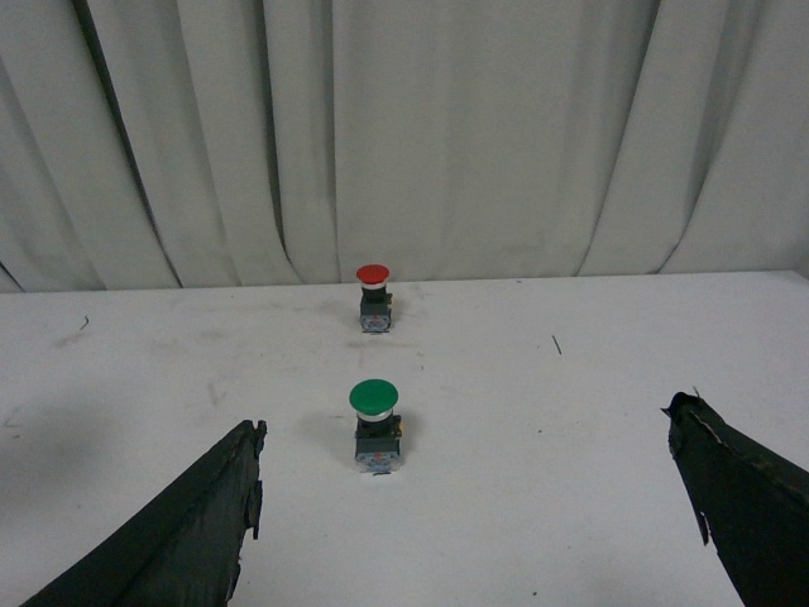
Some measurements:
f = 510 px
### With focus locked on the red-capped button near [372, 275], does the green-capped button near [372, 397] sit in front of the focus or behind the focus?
In front of the focus.

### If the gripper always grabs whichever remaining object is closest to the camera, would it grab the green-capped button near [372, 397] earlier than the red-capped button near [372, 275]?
Yes.

